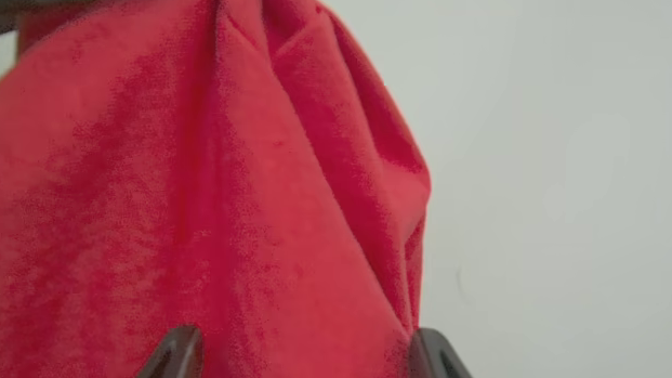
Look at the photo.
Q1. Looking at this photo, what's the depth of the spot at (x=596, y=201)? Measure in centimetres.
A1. About 48.2 cm.

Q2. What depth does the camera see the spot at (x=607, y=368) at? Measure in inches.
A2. I'd say 19.0 in.

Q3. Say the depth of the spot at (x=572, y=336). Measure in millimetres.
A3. Roughly 502 mm from the viewpoint.

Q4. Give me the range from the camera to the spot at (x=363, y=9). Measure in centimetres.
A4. It's roughly 64.4 cm from the lens.

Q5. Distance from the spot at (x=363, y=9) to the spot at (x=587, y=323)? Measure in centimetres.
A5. Close to 41.2 cm.

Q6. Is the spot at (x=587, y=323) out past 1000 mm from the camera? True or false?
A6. false

